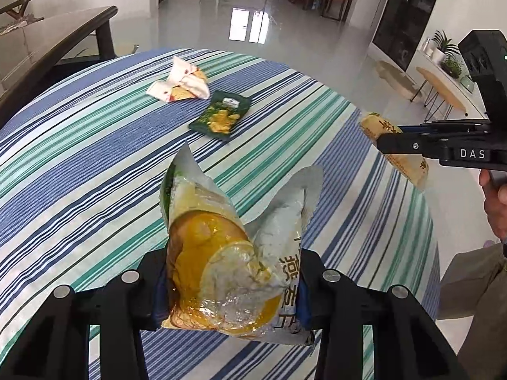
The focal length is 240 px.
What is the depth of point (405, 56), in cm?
181.0
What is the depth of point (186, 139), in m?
0.278
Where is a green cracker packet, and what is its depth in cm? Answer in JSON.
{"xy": [227, 108], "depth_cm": 30.1}
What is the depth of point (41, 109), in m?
0.292
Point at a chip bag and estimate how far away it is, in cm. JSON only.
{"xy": [233, 274], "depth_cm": 7.2}
